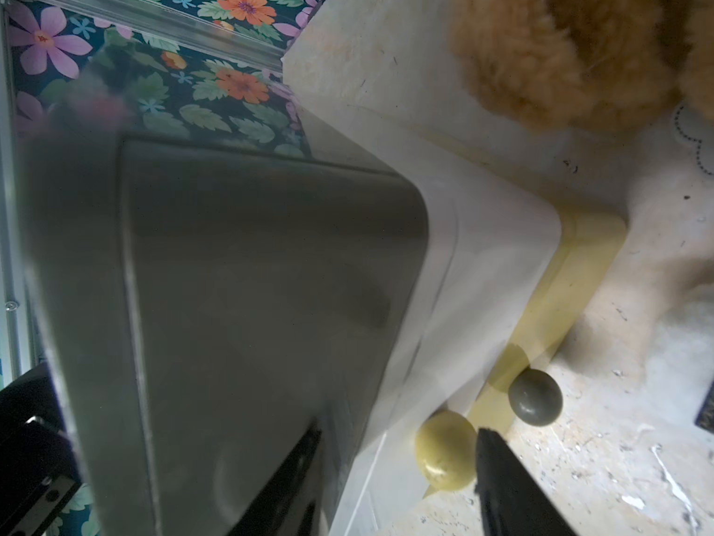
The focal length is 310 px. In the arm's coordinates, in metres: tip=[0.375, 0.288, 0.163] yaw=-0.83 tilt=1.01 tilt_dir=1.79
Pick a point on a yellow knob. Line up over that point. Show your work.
Yellow knob: pixel (447, 433)
Going straight down, the gripper lands at: (604, 360)
Offset right in the image ≈ -0.014 m
Offset up in the image ≈ -0.013 m
Image right, in the arm's axes = (cos(yaw), sin(yaw)) = (cos(-0.83), sin(-0.83)) = (0.675, -0.738)
Image up, in the arm's axes = (-sin(yaw), cos(yaw)) = (0.738, 0.675)
Move = offset right × image right + offset up × image up = -0.014 × (0.675, -0.738) + (-0.013) × (0.738, 0.675) = (-0.019, 0.002) m
Goal = tip + move = (0.375, 0.288) + (-0.019, 0.002) = (0.356, 0.290) m
Length of the move = √((-0.019)² + 0.002²) = 0.019 m
Lined up before the move (within 0.02 m)? 0.019 < 0.02, so yes
